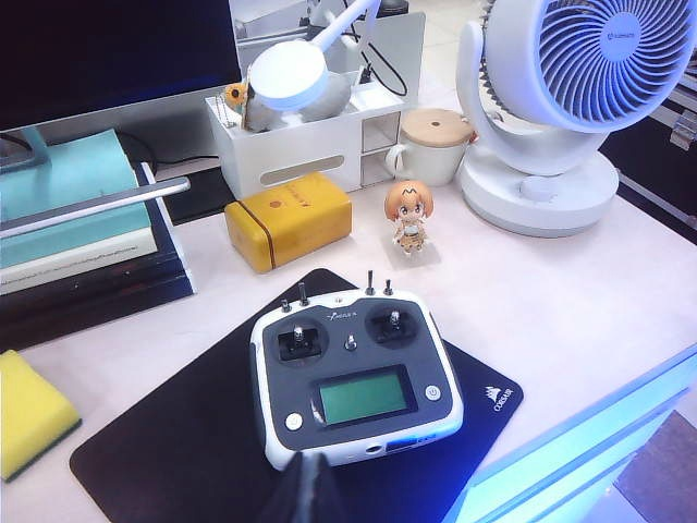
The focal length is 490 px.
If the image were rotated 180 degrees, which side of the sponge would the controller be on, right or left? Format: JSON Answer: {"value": "left"}
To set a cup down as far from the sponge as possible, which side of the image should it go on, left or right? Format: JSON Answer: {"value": "right"}
